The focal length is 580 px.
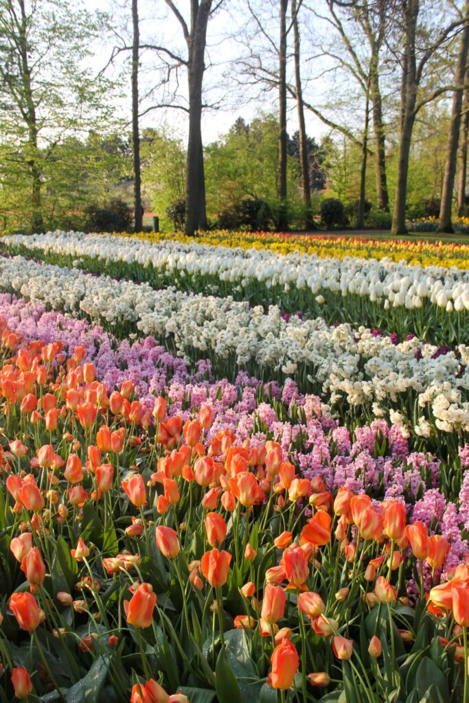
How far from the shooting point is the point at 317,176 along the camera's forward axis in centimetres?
5538

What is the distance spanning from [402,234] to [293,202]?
7311 mm

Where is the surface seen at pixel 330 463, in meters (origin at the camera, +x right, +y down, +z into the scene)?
(0.37, 0.43, 2.23)

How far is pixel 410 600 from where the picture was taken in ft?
5.56

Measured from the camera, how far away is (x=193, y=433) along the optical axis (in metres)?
1.80

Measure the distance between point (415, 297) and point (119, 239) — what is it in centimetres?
969

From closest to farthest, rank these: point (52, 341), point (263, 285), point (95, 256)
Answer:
point (52, 341) → point (263, 285) → point (95, 256)

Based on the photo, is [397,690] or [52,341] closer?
[397,690]

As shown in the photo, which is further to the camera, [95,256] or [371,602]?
[95,256]

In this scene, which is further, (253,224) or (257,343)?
(253,224)

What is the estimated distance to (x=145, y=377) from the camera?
3.64 meters

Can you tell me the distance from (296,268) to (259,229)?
15787 millimetres

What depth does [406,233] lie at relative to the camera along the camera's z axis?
1819 centimetres

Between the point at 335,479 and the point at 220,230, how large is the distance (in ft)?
56.6

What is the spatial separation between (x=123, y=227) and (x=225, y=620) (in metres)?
21.0

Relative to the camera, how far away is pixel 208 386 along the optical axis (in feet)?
10.9

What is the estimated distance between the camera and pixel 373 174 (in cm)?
3325

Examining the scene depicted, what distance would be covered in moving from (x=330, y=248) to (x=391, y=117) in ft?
60.4

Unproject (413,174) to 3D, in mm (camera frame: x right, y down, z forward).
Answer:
(10561, -10460, 34031)

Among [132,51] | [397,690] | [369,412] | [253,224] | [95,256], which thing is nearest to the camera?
[397,690]

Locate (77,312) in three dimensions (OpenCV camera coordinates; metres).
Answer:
(-1.48, -0.37, 5.45)

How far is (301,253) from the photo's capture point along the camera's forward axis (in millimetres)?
10086

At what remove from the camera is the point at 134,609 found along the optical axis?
3.31 feet
